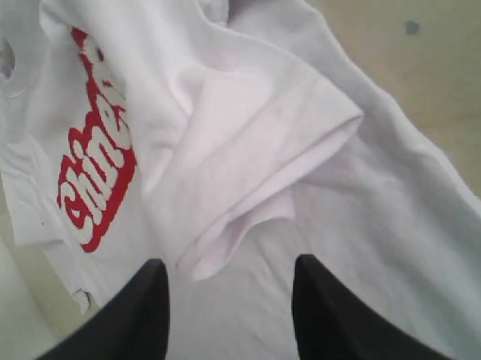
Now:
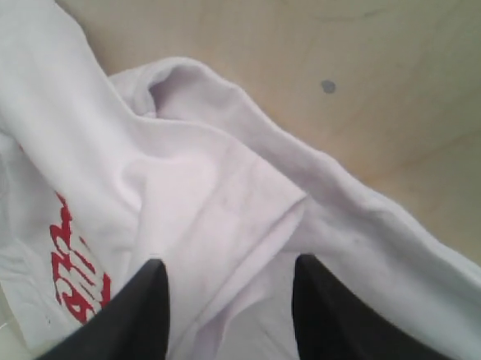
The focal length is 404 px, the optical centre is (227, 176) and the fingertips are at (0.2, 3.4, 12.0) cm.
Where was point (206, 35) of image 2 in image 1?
out of view
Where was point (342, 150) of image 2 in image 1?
[405, 94]
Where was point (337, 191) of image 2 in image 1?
[388, 130]
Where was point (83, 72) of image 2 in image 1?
out of view
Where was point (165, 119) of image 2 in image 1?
[235, 31]
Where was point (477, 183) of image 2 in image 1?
out of view
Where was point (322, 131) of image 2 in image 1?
[392, 71]
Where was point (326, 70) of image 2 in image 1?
[415, 11]
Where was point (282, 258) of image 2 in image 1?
[308, 190]
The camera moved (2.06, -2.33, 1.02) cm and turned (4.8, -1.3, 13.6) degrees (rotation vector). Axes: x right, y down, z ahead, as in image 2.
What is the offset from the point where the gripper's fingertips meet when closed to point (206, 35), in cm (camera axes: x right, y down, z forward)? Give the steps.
Same point in image 1: out of view, so can't triangulate
Estimated depth ≈ 15.3 cm
Right of the camera = (x − centre x) × depth ÷ focal length = (206 − 227) × 15.3 ÷ 404 = -0.8 cm
Down from the camera = (y − centre y) × depth ÷ focal length = (35 − 176) × 15.3 ÷ 404 = -5.3 cm
From the fingertips = (right, down, depth) − fingertips = (-0.8, -5.3, 15.3) − (0.2, 3.4, 12.0) = (-1.0, -8.7, 3.3) cm
If I closed now, would that point be between the fingertips? no
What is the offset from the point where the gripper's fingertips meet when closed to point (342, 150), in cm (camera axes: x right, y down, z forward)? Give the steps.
Same point in image 1: (405, 94)
Lens distortion: small
With the camera's turn undone = (405, 94) rotated by (-4.8, 1.3, -13.6) degrees = (393, 88)
Shift in y = 88 − 150 = -62 px
Pixels from centre = 88 − 176 = -88 px
Depth = (focal length × move down − pixels from centre × move ahead) ÷ shift = (404 × (-2.33) − (-88) × 1.02) ÷ (-62) = (-941.32 − (-89.76)) ÷ (-62) = -851.56 ÷ (-62) = 13.7 cm
Right of the camera = (x − centre x) × depth ÷ focal length = (342 − 227) × 13.7 ÷ 404 = 3.9 cm
Down from the camera = (y − centre y) × depth ÷ focal length = (150 − 176) × 13.7 ÷ 404 = -0.9 cm
From the fingertips = (right, down, depth) − fingertips = (3.9, -0.9, 13.7) − (0.2, 3.4, 12.0) = (3.7, -4.3, 1.7) cm
If I closed now, would that point be between the fingertips? no
